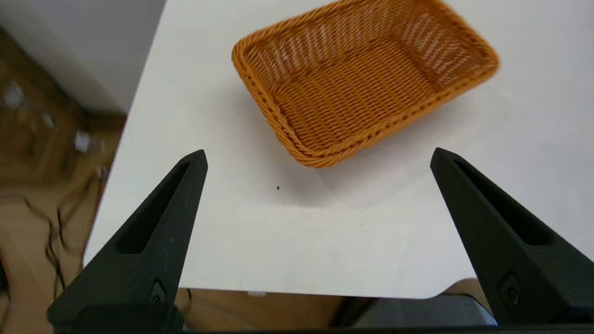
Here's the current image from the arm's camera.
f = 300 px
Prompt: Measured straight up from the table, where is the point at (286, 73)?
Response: About 25 mm.

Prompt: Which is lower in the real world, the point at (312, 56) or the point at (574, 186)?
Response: The point at (574, 186).

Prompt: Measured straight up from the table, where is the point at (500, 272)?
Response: About 277 mm.

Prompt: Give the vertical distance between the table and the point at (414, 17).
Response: About 57 mm.

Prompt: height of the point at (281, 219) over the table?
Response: About 0 mm.

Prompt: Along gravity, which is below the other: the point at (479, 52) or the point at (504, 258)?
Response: The point at (479, 52).

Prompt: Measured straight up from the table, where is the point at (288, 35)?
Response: About 77 mm.

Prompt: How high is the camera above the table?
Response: About 362 mm.

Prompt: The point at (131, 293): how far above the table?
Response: About 292 mm.

